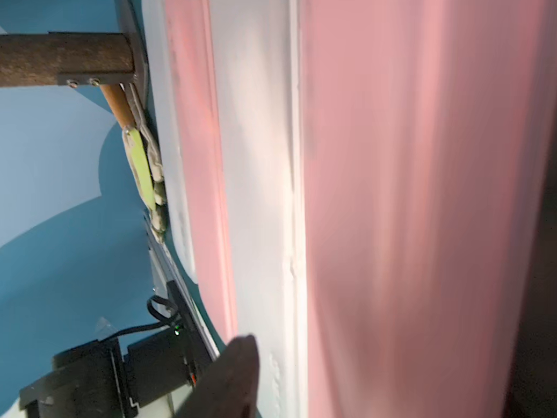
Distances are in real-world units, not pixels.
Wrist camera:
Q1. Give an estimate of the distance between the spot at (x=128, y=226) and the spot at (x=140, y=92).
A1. My estimate is 33.9 cm.

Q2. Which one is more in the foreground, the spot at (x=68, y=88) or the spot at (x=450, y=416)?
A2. That's the spot at (x=450, y=416).

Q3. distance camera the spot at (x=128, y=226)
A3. Estimated at 74.0 cm.

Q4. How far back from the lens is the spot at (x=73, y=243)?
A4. Looks like 71.5 cm.

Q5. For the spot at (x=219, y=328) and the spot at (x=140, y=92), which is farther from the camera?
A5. The spot at (x=140, y=92) is further.

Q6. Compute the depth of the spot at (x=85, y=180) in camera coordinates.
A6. 67.5 cm from the camera.

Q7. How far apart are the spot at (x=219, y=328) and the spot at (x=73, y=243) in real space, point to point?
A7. About 56.1 cm apart.

